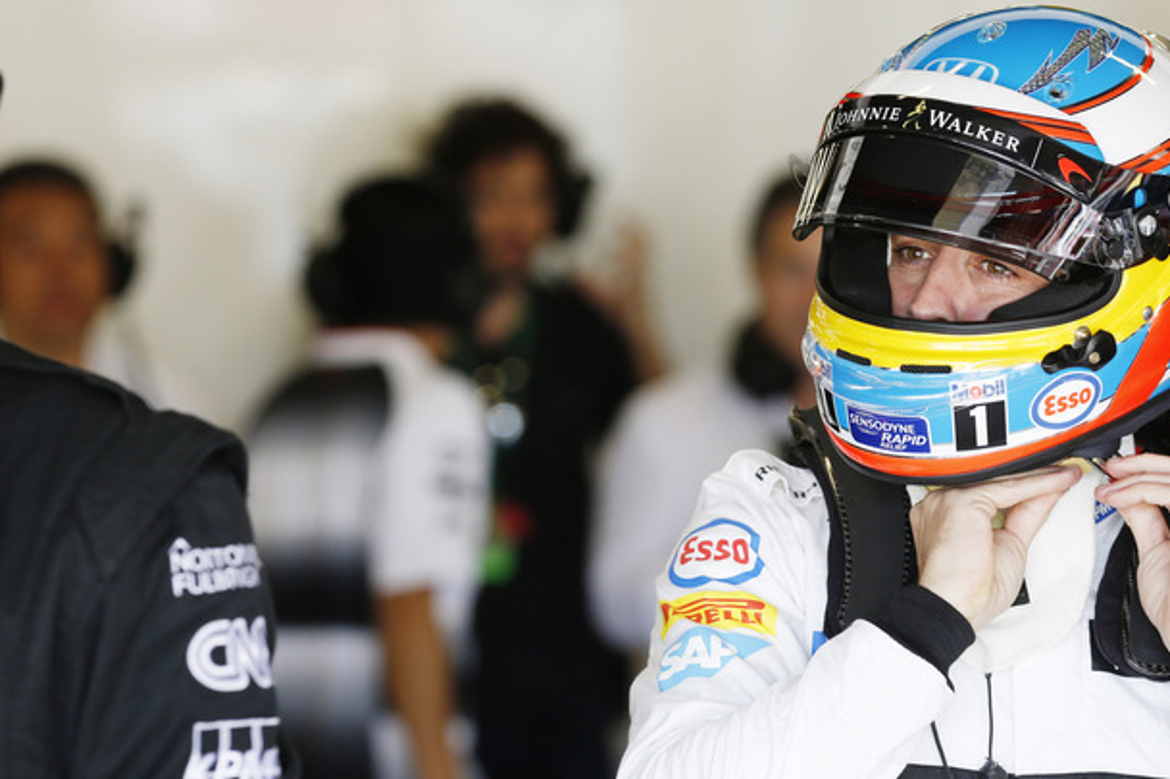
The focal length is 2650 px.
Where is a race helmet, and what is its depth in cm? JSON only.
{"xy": [1030, 201], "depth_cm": 165.5}
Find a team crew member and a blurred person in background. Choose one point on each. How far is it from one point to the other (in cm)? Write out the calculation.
Team crew member: at (701, 424), depth ≈ 283.9 cm
Blurred person in background: at (56, 277), depth ≈ 282.3 cm
Difference in the image plane ≈ 70.4 cm
Depth difference = 283.9 − 282.3 = 1.6 cm
Distance = √(difference in the image plane² + depth difference²) = √(70.4² + 1.6²) = 70.4 cm
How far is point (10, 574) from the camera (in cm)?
151.0
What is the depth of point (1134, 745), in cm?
160.9
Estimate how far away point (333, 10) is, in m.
3.402
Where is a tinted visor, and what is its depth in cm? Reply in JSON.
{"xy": [982, 201], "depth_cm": 165.9}
